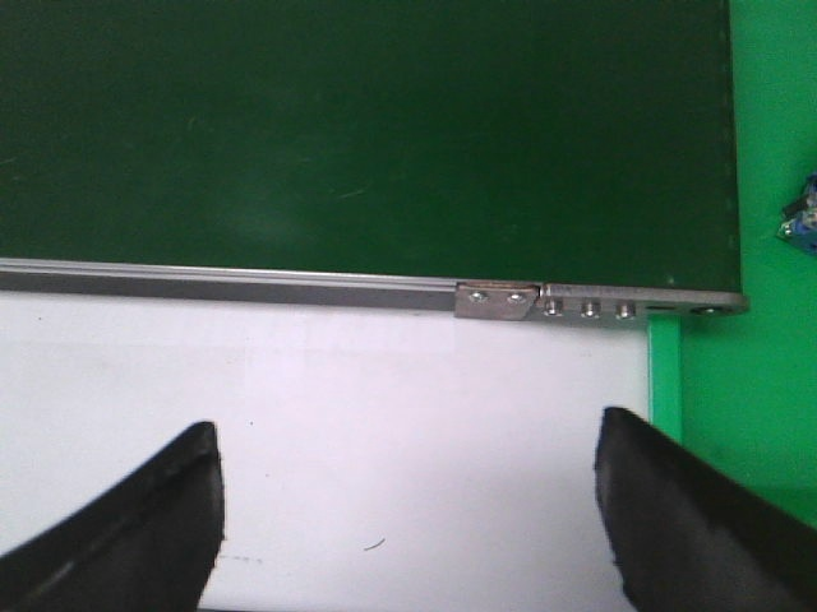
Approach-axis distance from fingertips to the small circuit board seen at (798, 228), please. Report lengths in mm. 198 millimeters
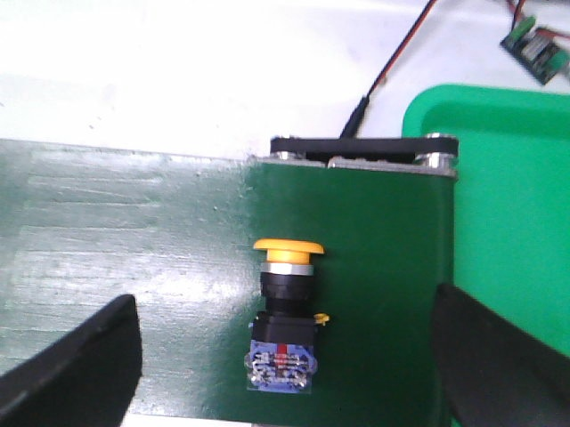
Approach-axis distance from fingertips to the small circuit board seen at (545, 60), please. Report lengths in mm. 269 millimeters
